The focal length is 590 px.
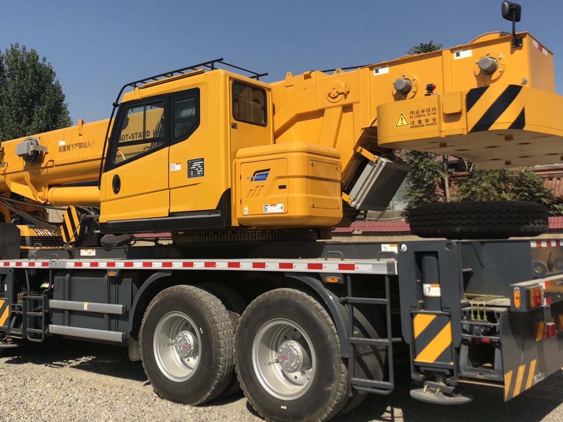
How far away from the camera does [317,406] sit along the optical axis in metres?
5.39

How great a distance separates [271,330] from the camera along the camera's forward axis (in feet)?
19.3

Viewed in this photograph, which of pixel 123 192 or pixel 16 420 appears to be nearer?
pixel 16 420

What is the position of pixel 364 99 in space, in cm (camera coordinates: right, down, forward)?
(89, -120, 637)

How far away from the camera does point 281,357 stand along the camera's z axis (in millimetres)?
5818

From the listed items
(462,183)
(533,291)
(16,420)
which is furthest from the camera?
(462,183)

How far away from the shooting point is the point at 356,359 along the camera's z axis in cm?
527

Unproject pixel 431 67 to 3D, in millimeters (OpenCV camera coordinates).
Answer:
(1510, -1450, 5989)

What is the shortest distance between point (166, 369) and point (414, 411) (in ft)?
8.82

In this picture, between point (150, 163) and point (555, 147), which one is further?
point (150, 163)

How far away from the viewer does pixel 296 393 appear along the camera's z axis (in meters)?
5.62

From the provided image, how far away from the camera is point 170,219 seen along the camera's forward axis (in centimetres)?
667

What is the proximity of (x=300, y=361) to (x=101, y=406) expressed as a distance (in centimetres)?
226

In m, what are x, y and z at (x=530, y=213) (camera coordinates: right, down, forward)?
(2.32, 0.02, 5.67)

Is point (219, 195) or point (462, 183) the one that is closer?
point (219, 195)

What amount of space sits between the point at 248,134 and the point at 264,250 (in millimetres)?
1325

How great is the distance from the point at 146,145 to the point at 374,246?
309 cm

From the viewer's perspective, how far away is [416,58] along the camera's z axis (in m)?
6.09

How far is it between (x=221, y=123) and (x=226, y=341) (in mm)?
2314

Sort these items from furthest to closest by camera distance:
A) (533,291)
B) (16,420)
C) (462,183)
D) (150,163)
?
(462,183) > (150,163) > (16,420) > (533,291)

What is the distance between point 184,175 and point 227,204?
0.70m

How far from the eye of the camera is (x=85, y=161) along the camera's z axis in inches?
356

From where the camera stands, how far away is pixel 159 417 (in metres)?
5.94
